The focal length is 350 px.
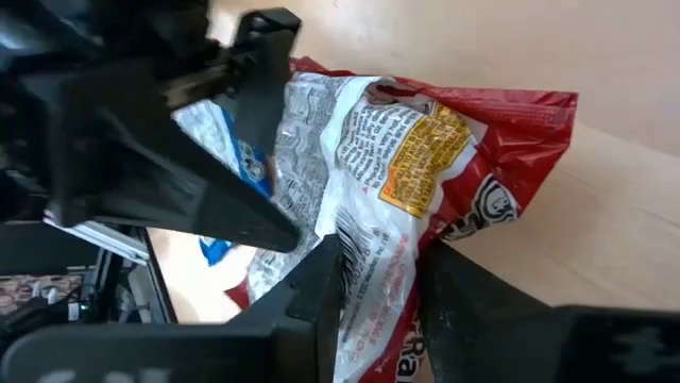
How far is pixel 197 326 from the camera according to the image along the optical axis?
0.116 ft

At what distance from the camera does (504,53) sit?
0.143m

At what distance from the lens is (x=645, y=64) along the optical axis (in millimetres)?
108

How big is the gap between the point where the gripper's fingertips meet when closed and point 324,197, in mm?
23

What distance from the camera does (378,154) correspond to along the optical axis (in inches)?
3.64

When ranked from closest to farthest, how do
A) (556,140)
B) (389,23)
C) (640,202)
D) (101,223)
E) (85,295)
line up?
(556,140)
(640,202)
(389,23)
(101,223)
(85,295)

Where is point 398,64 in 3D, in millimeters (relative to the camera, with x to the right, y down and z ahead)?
(32, -68, 185)

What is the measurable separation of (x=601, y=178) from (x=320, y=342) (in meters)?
0.110

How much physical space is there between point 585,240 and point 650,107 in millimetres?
46

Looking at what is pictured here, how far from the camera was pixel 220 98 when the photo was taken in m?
0.176

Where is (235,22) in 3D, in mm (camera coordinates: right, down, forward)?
(-105, -170, 344)

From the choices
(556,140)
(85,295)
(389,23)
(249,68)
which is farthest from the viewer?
(85,295)

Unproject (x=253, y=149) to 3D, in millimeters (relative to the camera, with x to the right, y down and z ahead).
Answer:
(-67, -33, 270)

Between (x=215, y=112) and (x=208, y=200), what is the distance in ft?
0.682

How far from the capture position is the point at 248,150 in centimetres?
26.9

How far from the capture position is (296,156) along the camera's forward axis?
0.407 ft

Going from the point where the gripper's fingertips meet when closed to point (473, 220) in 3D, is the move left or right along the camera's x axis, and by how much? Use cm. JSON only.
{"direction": "right", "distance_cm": 2.5}

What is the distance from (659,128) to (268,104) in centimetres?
14.6

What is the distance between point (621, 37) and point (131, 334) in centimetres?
15.4

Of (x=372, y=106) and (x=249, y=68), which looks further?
(x=249, y=68)

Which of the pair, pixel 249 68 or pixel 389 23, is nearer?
pixel 249 68

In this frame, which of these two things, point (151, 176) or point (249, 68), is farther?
point (249, 68)

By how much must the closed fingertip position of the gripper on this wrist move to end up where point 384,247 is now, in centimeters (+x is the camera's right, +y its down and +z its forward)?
(0.1, -0.4, -2.0)

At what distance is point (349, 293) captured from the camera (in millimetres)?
95

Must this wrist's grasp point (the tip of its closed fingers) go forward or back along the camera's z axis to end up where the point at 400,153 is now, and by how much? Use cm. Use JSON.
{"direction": "back", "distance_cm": 2.1}

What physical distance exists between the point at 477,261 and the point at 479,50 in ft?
0.300

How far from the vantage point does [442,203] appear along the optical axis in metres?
0.088
